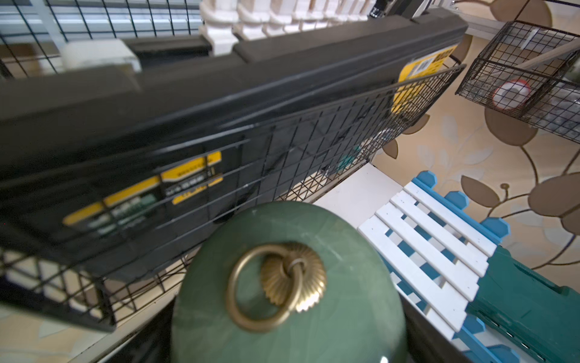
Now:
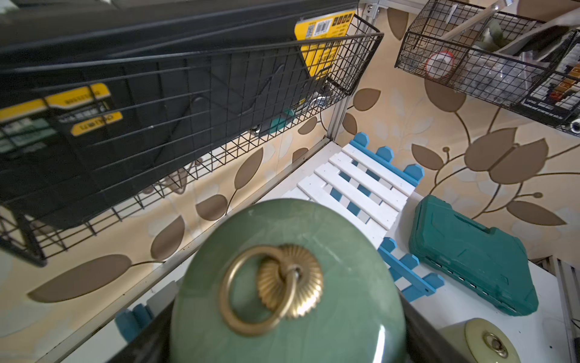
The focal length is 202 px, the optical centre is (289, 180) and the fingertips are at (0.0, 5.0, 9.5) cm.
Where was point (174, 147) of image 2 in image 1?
[258, 199]
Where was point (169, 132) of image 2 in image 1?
[258, 186]
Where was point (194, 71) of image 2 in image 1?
[303, 126]
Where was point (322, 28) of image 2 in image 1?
[423, 66]
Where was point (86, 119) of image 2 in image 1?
[190, 187]
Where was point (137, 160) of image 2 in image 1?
[222, 217]
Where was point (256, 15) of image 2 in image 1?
[376, 60]
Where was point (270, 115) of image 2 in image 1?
[343, 154]
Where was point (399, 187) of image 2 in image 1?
[477, 243]
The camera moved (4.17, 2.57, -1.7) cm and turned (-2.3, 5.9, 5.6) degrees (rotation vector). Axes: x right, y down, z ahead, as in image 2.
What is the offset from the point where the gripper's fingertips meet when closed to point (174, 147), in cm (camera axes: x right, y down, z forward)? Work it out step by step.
Match in image 1: (258, 199)
Lens distortion: small
Corrected for the turn = (258, 199) rotated by (2.3, -5.9, -5.6) degrees = (238, 195)
Parallax in x = 238 - 174 = 64 px
Pixels from centre = 238 - 289 = -51 px
Depth = (focal length * move right - pixels from centre * move ahead) / parallax = (202 * 4.17 - (-51) * (-1.7)) / 64 = (842.34 - 86.7) / 64 = 755.64 / 64 = 11.8 cm
Right of the camera = (x - centre x) * depth / focal length = (174 - 289) * 11.8 / 202 = -6.7 cm
Down from the camera = (y - centre y) * depth / focal length = (147 - 180) * 11.8 / 202 = -1.9 cm
Offset = (right, down, depth) - fingertips = (-6.7, -1.9, 11.8) - (0.0, 5.0, 9.5) = (-6.7, -6.9, 2.3) cm
If I closed now, would that point be between the fingertips? no
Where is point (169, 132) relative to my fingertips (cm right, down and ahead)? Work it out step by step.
Match in image 1: (258, 186)
Lens distortion: small
Corrected for the turn = (258, 186) rotated by (2.3, -5.9, -5.6) degrees = (237, 182)
Parallax in x = 237 - 169 = 68 px
Pixels from centre = 237 - 289 = -52 px
Depth = (focal length * move right - pixels from centre * move ahead) / parallax = (202 * 4.17 - (-52) * (-1.7)) / 68 = (842.34 - 88.4) / 68 = 753.94 / 68 = 11.1 cm
Right of the camera: about -6.6 cm
Down from the camera: about -2.4 cm
Offset = (right, down, depth) - fingertips = (-6.6, -2.4, 11.1) - (0.0, 5.0, 9.5) = (-6.6, -7.4, 1.6) cm
If I closed now, would that point be between the fingertips? no
